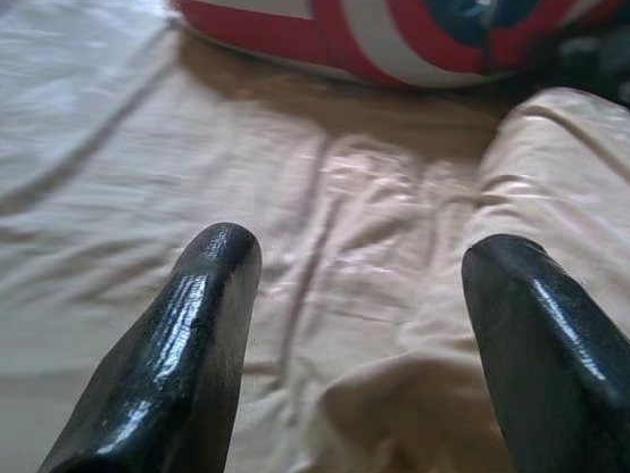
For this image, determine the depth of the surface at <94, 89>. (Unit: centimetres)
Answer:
approx. 63.0 cm
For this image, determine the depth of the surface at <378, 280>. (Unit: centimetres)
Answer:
approx. 47.3 cm
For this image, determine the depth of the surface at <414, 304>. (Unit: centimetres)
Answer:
approx. 45.8 cm
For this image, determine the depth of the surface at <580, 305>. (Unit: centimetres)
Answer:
approx. 7.0 cm
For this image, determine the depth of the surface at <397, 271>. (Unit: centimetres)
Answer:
approx. 48.6 cm
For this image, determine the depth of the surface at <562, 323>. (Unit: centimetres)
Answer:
approx. 6.6 cm
